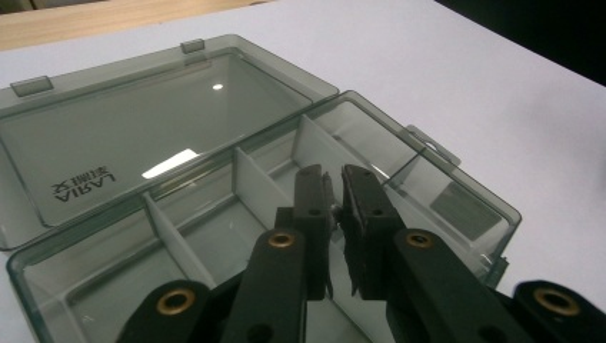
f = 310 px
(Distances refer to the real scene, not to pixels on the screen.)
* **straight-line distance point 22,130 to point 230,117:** 124 mm.
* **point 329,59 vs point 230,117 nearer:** Point 230,117.
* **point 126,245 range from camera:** 158 mm.
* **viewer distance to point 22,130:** 184 mm.
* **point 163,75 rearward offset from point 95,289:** 96 mm.
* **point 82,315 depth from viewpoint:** 136 mm.
